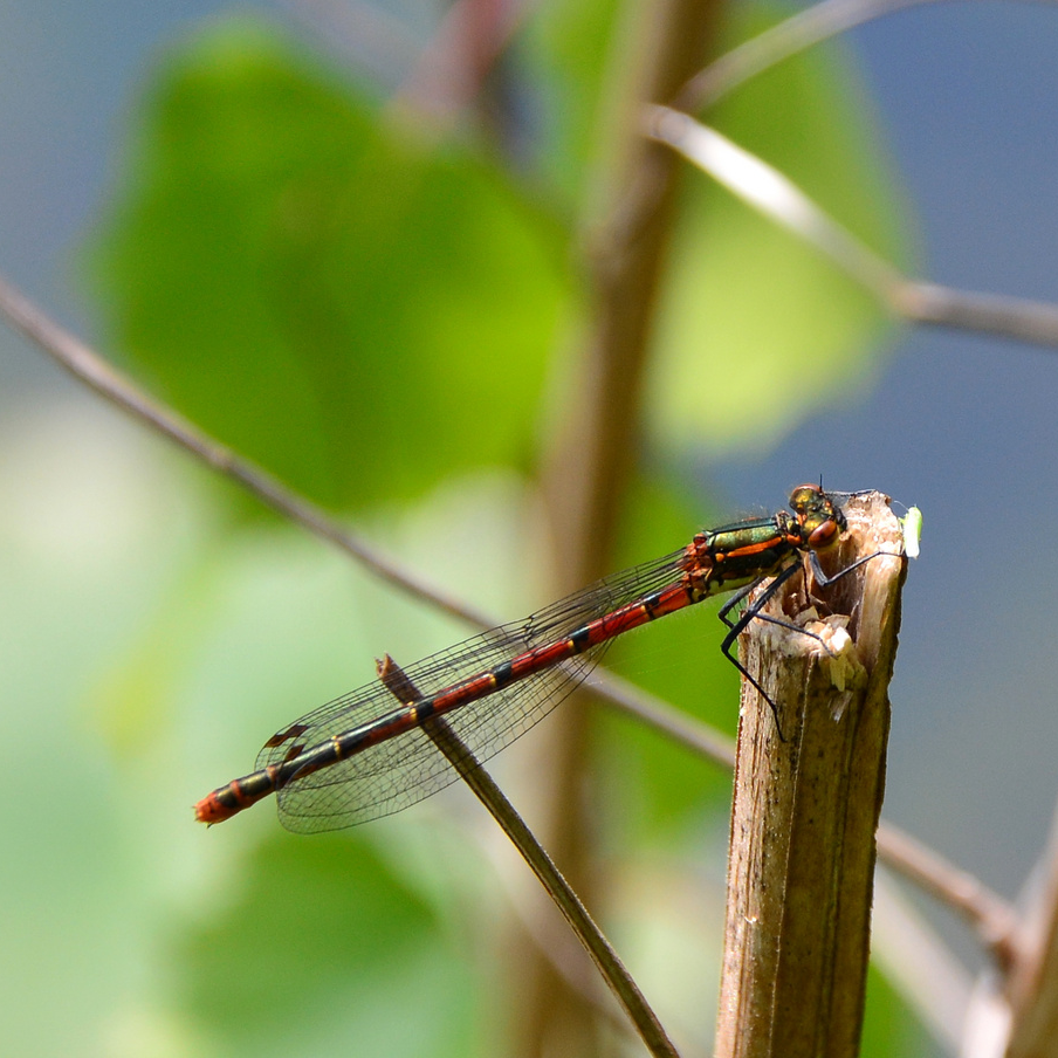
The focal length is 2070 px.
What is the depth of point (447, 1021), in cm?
13.9
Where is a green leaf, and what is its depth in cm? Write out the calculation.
Position in the image: (325, 277)
Edges: (145, 111), (527, 458)
Span in the image = √((527 − 145)² + (458 − 111)²) = 516 px
Actual span ≈ 3.1 cm
Depth = focal length × actual span / span in the image = 2070 × 3.1 / 516 = 12.4 cm
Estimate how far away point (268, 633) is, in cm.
15.2
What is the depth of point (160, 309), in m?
0.127
